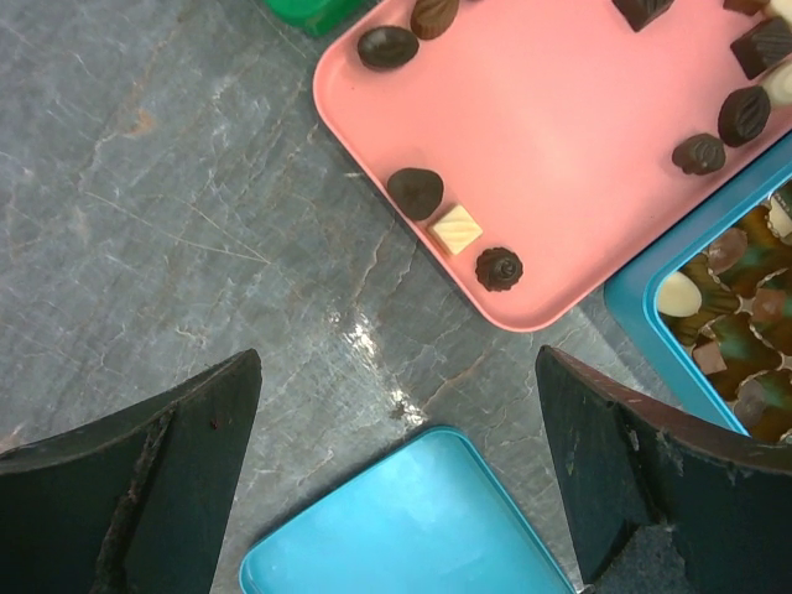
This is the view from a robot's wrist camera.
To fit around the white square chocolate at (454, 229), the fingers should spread 2.4 centimeters.
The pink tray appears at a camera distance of 30.8 centimeters.
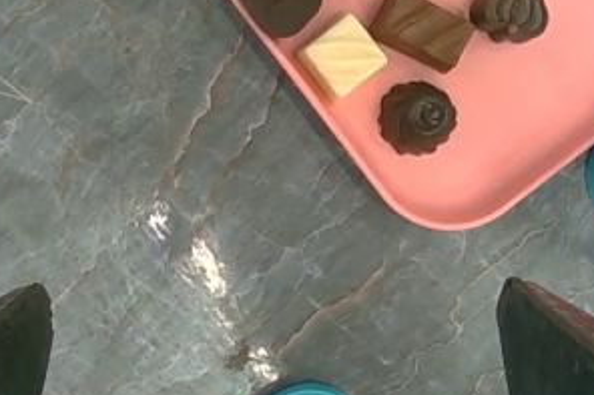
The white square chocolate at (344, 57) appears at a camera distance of 29.0 centimeters.
